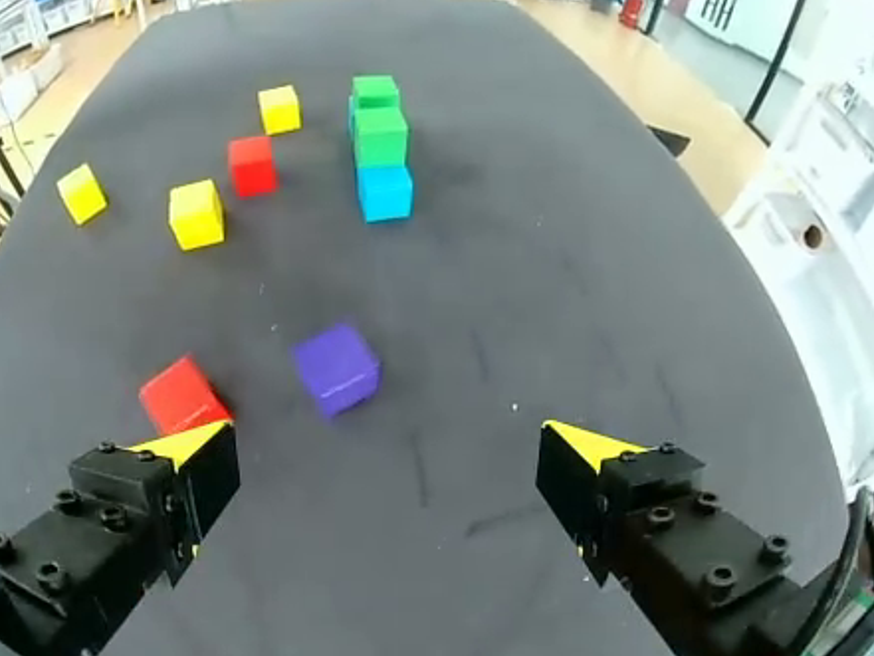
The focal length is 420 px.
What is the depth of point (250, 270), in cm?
24.7
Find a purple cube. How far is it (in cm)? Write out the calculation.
Location: (339, 369)
Endpoints: (307, 385), (372, 350)
Span in pixels = sqrt((372 - 307)^2 + (385 - 350)^2) = 74 px
Real span: about 3.3 cm
Distance = focal length * real span / span in pixels = 420 * 3.3 / 74 = 18.7 cm
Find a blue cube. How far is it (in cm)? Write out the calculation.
Location: (383, 185)
Endpoints: (359, 194), (413, 194)
Span in pixels = 413 - 359 = 54 px
Real span: about 3.4 cm
Distance = focal length * real span / span in pixels = 420 * 3.4 / 54 = 26.4 cm
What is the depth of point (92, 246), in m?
0.251
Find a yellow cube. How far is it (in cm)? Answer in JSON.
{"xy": [195, 205], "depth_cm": 23.7}
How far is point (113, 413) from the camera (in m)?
0.183
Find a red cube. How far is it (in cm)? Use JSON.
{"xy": [252, 161], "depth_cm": 26.7}
